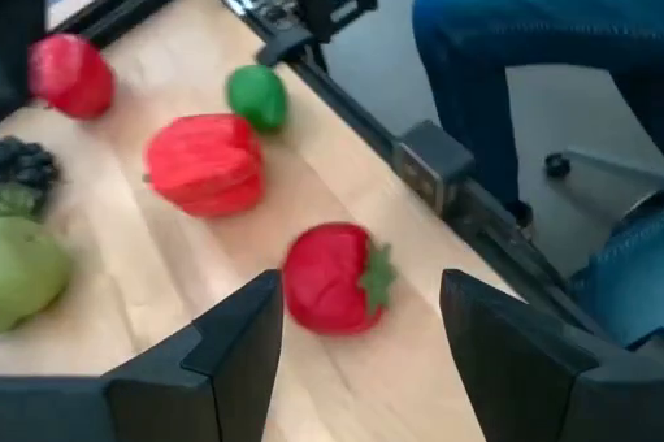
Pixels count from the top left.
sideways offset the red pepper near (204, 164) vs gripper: left by 9.2 centimetres
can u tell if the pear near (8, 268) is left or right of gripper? left
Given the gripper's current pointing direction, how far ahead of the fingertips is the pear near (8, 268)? ~17.8 centimetres
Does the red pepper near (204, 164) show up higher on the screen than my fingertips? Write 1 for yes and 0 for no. 1
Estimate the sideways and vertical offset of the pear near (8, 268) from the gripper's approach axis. left by 24.1 centimetres; down by 8.2 centimetres
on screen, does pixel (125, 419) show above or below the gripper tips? below
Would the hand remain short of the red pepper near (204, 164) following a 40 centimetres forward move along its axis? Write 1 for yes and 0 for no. 0
